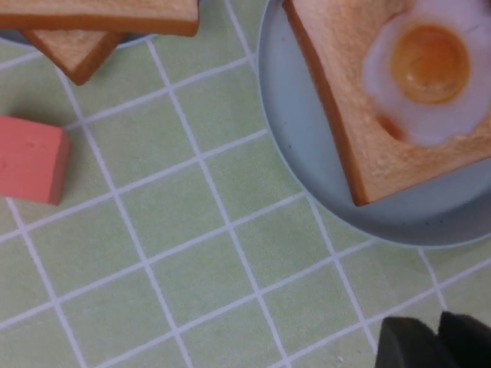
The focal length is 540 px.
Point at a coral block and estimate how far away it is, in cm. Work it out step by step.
Pixel: (20, 147)
Opposite edges: (10, 197), (26, 120)
Span in the image = √((26 - 10)² + (197 - 120)²) = 79 px
Actual span ≈ 3.4 cm
Depth = focal length × actual span / span in the image = 540 × 3.4 / 79 = 23.2 cm
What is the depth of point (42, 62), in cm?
27.7
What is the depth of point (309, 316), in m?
0.296
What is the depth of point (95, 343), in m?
0.273
